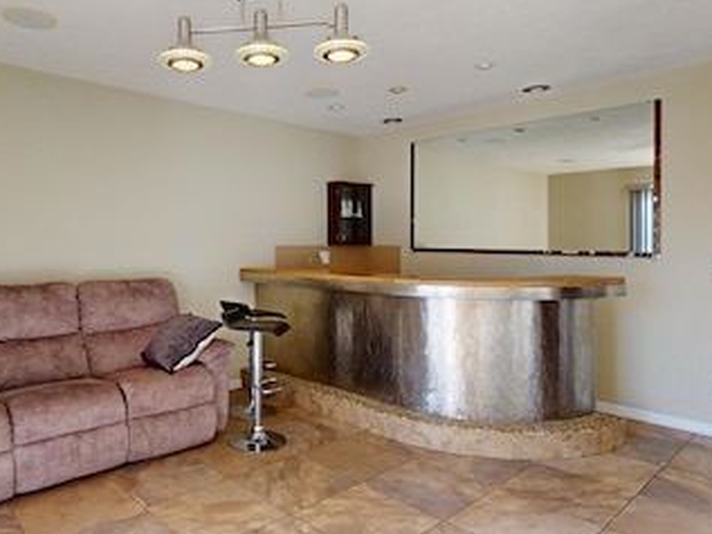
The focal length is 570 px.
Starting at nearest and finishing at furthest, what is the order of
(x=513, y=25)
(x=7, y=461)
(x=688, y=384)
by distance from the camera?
(x=7, y=461), (x=513, y=25), (x=688, y=384)

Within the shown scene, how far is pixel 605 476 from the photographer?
128 inches

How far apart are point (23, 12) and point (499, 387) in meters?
3.38

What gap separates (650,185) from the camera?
14.1 feet

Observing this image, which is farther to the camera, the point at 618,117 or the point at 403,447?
the point at 618,117

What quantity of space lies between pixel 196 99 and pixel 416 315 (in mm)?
2413

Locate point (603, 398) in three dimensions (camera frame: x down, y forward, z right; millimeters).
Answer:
(1006, 4561, 1811)

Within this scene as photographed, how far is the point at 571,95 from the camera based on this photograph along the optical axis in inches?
180

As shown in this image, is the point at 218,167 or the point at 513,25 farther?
the point at 218,167

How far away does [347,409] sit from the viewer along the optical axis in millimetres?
3978

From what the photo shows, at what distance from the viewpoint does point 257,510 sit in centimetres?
260

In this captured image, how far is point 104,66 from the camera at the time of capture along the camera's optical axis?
3.53m

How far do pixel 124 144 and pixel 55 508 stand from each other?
2.59 metres

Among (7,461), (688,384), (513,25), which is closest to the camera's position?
(7,461)

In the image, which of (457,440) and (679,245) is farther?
(679,245)

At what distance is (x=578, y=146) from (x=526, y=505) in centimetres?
291

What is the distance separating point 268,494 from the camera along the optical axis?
277 centimetres

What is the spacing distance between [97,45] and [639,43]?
3145 mm

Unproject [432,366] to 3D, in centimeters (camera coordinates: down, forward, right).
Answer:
(65, 373, 46)

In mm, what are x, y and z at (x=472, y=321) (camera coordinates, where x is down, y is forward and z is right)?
(348, 3622, 682)

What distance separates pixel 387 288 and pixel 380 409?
0.81m

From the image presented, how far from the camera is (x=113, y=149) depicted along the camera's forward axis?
13.0ft

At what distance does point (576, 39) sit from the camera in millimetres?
3495
